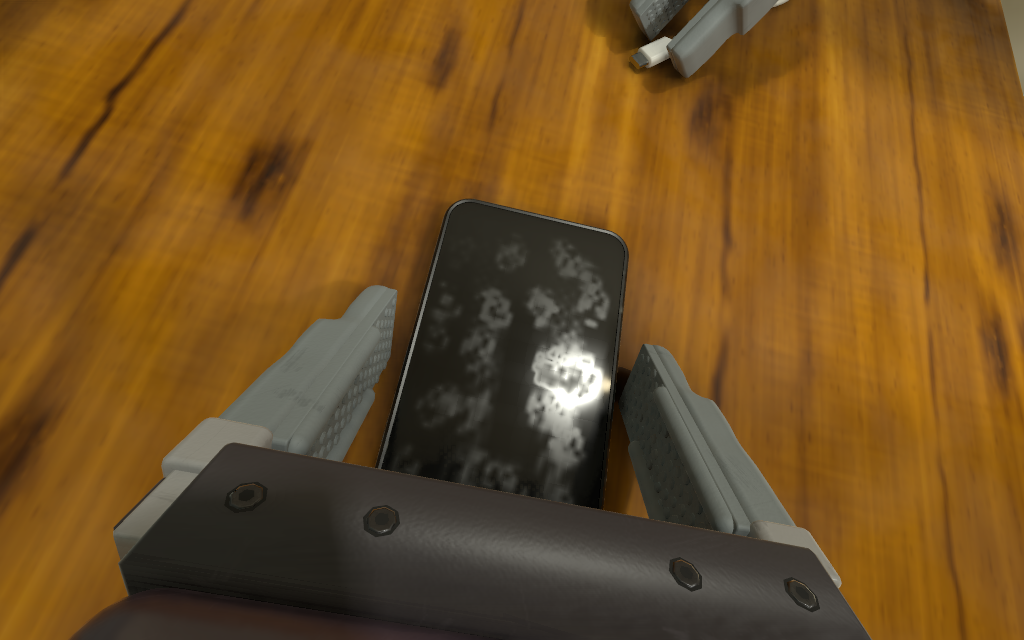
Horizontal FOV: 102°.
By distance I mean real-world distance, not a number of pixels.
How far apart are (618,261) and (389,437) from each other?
4.32 inches

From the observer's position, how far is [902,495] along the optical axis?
166mm

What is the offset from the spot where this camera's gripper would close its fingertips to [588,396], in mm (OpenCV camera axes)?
(27, 17, -1)

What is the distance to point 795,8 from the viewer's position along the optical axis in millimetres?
252

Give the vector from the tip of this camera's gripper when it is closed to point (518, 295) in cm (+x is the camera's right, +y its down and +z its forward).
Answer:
(0.2, -2.0, 0.8)

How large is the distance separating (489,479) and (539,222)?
3.95 inches

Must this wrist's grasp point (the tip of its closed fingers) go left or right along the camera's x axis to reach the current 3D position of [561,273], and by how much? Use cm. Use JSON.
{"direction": "right", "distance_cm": 1.9}

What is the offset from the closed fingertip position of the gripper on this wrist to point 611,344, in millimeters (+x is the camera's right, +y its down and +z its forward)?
(37, -2, 6)

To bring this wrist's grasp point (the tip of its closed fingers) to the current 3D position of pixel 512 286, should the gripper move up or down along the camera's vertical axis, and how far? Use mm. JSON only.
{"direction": "up", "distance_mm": 24}

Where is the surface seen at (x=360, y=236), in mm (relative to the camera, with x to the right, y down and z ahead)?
(-62, -34, 171)

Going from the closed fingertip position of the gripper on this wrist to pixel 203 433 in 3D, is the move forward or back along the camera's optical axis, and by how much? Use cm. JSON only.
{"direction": "back", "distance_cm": 8.1}

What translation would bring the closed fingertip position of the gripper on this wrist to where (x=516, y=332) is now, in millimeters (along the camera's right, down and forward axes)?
(1, -6, 3)

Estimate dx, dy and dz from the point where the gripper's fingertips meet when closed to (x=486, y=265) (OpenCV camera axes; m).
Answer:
(-0.011, -0.032, 0.010)

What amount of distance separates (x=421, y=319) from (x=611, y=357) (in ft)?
0.237

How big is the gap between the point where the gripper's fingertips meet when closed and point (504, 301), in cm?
1.9

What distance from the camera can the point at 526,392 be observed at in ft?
0.490

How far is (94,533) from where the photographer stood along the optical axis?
130 mm

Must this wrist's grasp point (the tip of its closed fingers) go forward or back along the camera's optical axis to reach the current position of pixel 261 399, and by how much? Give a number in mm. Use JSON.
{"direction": "back", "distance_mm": 70}

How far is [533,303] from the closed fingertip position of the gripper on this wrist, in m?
0.020

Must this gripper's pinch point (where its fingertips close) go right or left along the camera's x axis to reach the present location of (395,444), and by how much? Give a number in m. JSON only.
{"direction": "left", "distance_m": 0.039}
